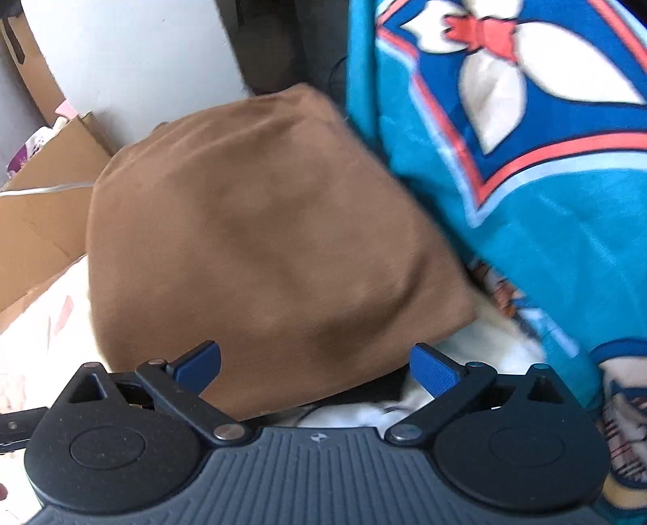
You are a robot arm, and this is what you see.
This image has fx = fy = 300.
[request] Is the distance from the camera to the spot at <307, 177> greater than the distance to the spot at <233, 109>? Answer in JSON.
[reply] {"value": false}
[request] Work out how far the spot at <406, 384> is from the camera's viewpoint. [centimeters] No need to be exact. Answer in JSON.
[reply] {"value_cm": 21}
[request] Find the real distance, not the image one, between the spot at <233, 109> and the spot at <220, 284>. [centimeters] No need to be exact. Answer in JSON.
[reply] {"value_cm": 20}
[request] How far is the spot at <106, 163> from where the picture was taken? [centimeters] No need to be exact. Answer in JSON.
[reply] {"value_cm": 32}
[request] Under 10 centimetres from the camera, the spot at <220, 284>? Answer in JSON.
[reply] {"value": false}
